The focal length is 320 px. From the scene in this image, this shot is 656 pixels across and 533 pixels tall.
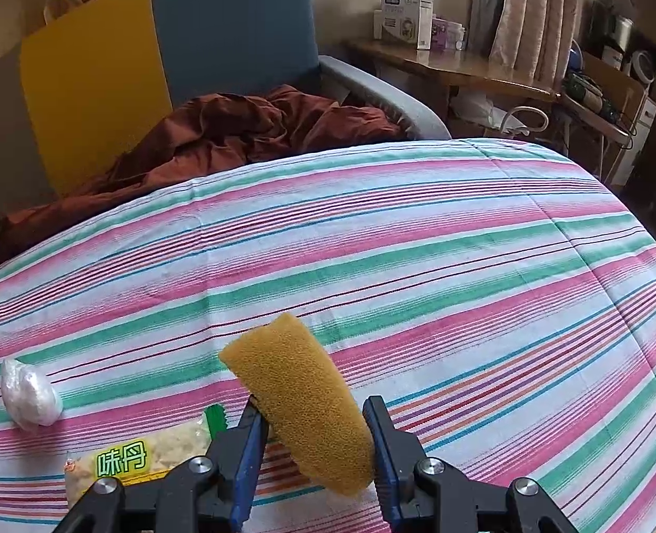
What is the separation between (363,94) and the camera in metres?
0.559

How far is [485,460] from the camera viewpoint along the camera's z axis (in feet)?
0.440

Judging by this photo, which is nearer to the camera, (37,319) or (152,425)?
(152,425)

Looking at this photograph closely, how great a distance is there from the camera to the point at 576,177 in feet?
1.177

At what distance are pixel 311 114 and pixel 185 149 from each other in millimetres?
207

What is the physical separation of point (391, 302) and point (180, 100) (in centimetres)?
73.5

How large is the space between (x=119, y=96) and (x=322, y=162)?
634mm

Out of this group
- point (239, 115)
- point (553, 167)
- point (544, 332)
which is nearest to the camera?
point (544, 332)

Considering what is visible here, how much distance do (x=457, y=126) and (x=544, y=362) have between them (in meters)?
0.799

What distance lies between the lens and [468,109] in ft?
2.522

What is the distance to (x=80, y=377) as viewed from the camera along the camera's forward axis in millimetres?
163

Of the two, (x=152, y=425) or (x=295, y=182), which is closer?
(x=152, y=425)

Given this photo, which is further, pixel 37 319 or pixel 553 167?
pixel 553 167

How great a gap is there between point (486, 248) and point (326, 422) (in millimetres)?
207

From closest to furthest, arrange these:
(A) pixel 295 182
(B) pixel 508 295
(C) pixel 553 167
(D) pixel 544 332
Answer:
(D) pixel 544 332
(B) pixel 508 295
(A) pixel 295 182
(C) pixel 553 167

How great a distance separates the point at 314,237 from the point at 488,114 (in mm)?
783

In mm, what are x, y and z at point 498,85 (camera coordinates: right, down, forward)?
(434, -484, 652)

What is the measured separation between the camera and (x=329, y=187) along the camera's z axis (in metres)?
0.291

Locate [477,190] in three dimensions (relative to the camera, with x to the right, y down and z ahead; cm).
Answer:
(15.1, -8.2, 29.9)

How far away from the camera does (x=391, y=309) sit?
20.2cm

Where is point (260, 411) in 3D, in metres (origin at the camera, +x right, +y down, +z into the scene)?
(-0.023, 0.049, 0.100)

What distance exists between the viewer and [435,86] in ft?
2.109

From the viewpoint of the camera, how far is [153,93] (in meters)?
0.614
